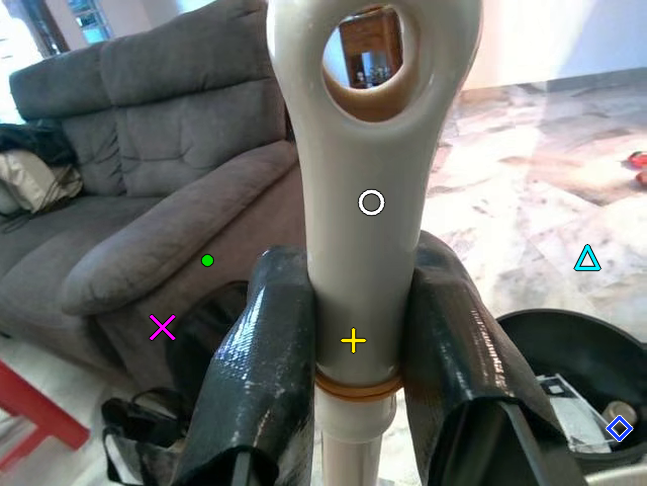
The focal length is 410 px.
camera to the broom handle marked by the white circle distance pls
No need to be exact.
7 cm.
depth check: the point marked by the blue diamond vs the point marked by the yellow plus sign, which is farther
The point marked by the blue diamond.
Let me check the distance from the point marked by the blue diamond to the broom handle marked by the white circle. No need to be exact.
82 cm.
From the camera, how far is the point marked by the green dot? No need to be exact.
90 cm.
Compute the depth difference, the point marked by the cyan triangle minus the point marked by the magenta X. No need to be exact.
39 cm.
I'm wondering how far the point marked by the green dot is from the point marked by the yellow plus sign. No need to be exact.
86 cm.
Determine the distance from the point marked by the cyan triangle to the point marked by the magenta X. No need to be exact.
118 cm.
